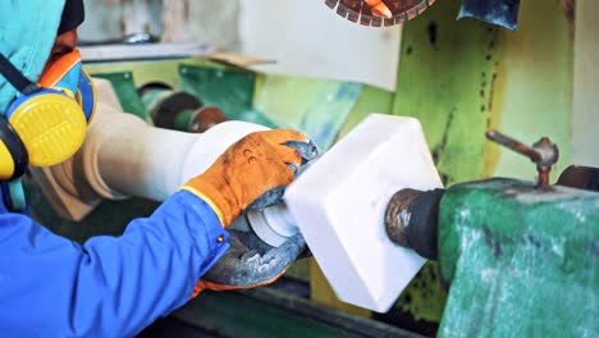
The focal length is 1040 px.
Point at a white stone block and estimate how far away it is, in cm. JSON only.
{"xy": [360, 209], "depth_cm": 128.4}
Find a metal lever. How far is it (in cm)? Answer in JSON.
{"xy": [533, 152], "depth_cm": 120.2}
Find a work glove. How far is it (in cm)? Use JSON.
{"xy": [252, 172], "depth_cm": 141.3}
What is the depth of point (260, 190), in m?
1.415
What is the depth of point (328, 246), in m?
1.297
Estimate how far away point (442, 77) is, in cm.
200.3
